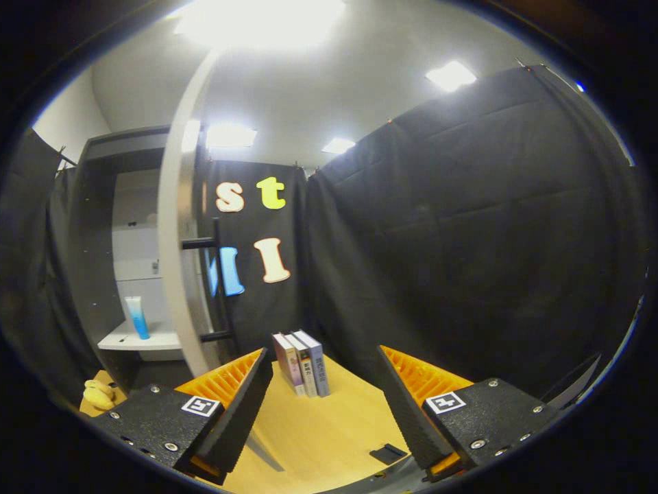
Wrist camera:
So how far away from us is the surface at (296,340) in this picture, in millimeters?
643
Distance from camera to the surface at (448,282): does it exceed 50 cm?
yes
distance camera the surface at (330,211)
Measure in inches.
58.3
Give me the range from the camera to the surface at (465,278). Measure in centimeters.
69.0
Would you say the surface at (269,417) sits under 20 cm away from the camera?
no
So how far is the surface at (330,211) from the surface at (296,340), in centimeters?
104.1
